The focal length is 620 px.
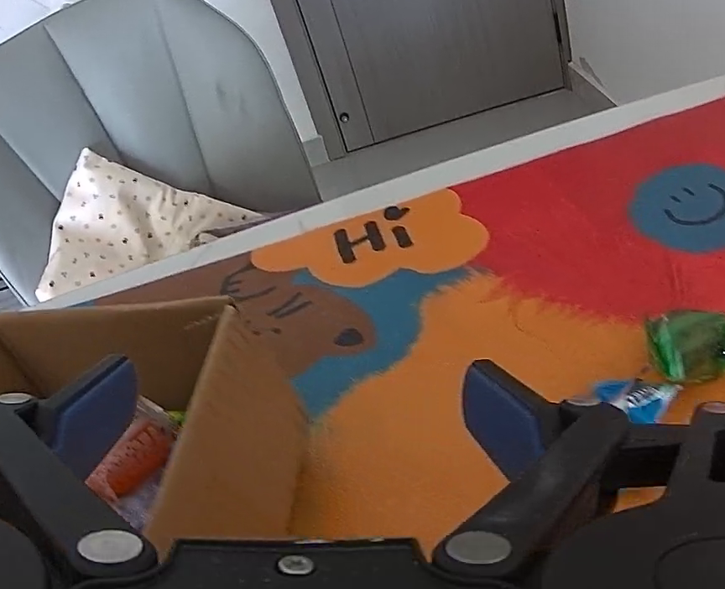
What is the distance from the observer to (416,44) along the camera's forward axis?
5.835 ft

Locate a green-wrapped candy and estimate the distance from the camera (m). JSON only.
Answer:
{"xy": [696, 345], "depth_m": 0.252}

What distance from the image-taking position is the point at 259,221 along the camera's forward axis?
0.87 m

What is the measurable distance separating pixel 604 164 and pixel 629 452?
37.2cm

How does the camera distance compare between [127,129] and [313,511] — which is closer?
[313,511]

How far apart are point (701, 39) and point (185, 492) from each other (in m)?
1.32

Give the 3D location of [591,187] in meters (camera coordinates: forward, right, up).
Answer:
(0.400, 0.156, 0.068)

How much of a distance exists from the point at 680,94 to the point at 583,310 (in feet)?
0.84

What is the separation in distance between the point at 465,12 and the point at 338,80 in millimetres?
442

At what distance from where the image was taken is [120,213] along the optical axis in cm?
76.2

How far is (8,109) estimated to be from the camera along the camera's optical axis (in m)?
0.70

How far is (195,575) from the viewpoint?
56 mm

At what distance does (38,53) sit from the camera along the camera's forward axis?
73.1 cm

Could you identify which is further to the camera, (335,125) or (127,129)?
(335,125)

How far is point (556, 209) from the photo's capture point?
1.299 ft

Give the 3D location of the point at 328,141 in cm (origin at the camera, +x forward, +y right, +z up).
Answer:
(193.6, -10.4, 48.1)

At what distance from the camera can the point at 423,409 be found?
311 millimetres

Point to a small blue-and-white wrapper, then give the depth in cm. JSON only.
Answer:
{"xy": [637, 395], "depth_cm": 24.8}

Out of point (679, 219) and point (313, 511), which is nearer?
point (313, 511)
